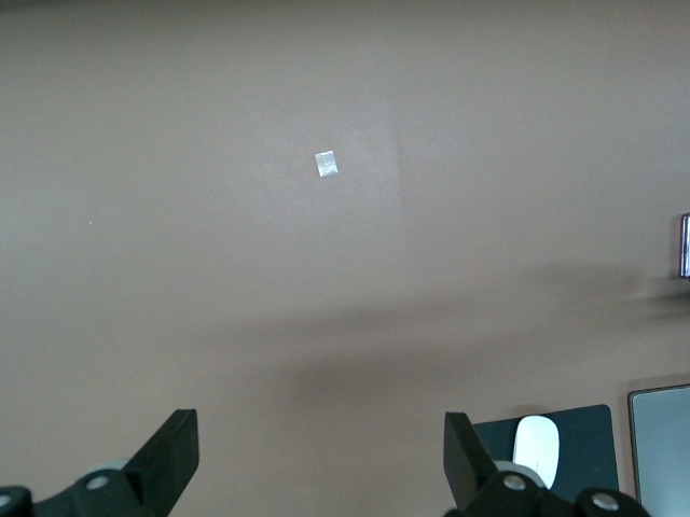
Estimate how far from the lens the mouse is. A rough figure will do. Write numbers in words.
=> Twenty-two inches
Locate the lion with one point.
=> Not in view
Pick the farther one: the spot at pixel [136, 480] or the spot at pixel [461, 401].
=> The spot at pixel [461, 401]
